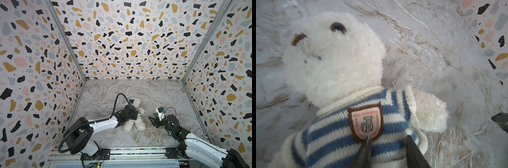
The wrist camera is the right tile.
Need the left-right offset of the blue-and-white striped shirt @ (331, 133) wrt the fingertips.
Close to 5 cm left.
